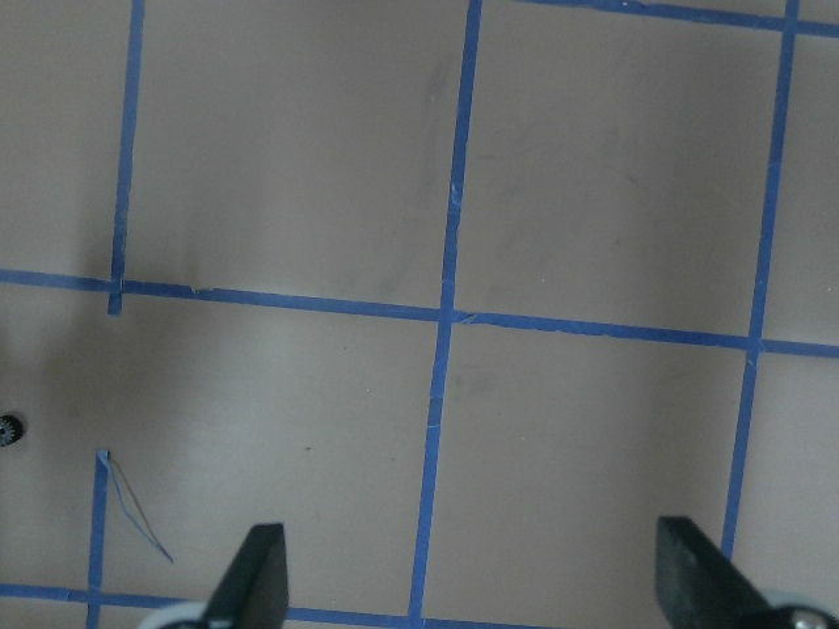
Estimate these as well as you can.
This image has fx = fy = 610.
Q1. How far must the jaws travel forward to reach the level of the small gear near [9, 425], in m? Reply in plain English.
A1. To be level with the small gear near [9, 425], the gripper must still advance 0.283m.

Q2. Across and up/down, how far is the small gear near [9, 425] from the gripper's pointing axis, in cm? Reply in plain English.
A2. The sideways and vertical offset from the gripper's axis to the small gear near [9, 425] is 31.8cm left and 5.6cm down.

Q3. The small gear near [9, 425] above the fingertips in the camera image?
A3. Yes.

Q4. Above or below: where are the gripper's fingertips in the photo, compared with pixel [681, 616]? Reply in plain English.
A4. The gripper's fingertips appear above pixel [681, 616] in the photo.

